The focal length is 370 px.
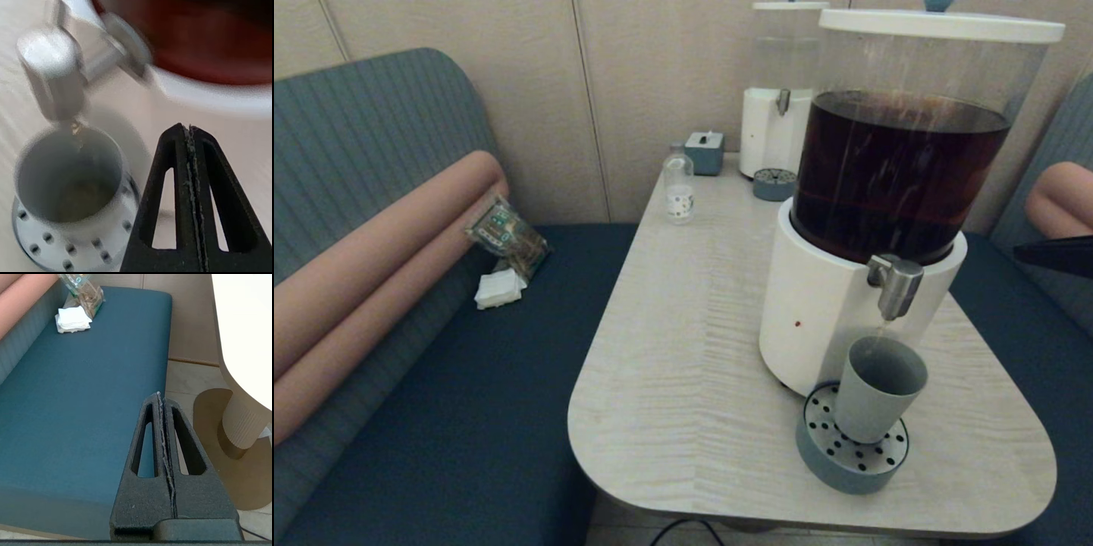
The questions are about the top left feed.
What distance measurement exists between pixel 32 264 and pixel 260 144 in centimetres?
28.6

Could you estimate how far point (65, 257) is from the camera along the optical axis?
32.6cm

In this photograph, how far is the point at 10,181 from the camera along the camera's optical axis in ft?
1.335

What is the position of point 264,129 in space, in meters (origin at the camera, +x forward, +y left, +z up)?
(0.436, -0.155, 0.008)

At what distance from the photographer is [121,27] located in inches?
7.21

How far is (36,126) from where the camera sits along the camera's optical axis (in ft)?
1.431

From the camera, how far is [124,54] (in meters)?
0.187

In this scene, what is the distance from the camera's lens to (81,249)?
0.328 metres

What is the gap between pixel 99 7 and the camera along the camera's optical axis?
201 millimetres

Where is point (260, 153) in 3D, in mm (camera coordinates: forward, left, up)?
(426, -146, -21)

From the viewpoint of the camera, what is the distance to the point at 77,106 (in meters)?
0.187

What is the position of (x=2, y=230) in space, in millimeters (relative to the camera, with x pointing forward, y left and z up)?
(384, 139, -98)

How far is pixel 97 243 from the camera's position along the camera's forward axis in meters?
0.332
